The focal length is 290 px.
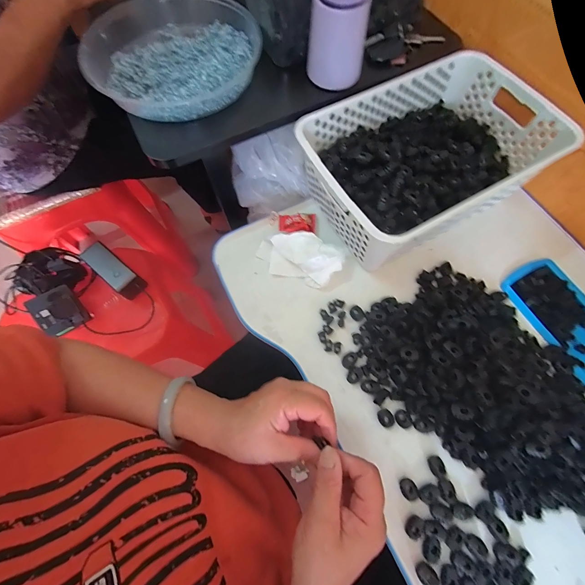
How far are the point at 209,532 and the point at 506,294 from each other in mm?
441

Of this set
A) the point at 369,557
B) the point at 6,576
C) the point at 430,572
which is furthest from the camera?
the point at 430,572

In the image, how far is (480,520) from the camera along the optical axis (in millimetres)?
304

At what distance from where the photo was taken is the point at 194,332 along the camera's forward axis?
2.305ft

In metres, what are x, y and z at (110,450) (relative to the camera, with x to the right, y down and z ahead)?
(-0.146, 0.127, 0.237)

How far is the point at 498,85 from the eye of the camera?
0.421m

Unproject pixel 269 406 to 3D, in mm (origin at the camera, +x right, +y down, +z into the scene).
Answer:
(-21, 104, 267)

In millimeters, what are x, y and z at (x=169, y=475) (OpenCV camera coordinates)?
(-105, 156, 251)

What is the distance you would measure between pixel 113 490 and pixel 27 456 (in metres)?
0.060

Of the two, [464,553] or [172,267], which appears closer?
[464,553]

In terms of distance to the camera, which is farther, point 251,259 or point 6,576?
point 251,259

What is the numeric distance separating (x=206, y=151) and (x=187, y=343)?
423mm

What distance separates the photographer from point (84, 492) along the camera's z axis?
20.3 cm

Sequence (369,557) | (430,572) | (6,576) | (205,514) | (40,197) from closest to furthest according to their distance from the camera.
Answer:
1. (6,576)
2. (369,557)
3. (205,514)
4. (430,572)
5. (40,197)

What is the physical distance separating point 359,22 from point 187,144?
0.841 feet

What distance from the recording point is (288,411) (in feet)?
0.869

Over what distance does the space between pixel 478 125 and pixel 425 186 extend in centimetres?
16.9

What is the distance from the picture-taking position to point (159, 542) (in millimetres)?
217

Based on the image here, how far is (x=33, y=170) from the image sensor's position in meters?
0.598

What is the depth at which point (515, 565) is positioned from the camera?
0.290m

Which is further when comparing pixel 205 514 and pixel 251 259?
pixel 251 259

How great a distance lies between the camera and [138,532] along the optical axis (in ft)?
0.695

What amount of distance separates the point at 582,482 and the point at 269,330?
0.375 metres
